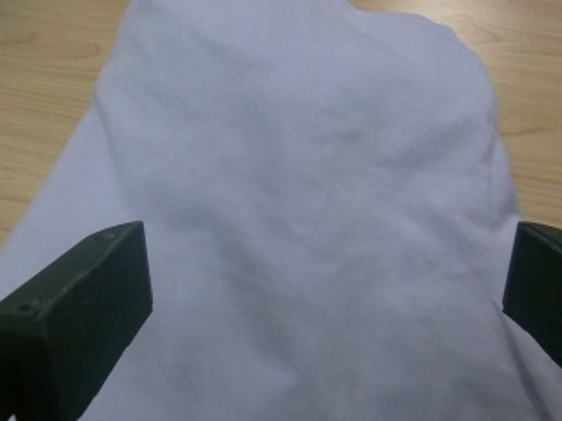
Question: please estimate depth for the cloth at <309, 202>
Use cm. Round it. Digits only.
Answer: 12

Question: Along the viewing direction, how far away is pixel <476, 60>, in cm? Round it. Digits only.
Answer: 17

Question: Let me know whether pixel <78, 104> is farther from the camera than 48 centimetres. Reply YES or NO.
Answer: NO

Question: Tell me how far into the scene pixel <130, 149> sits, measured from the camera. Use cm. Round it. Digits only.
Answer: 15

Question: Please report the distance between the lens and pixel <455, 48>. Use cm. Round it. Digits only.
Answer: 17

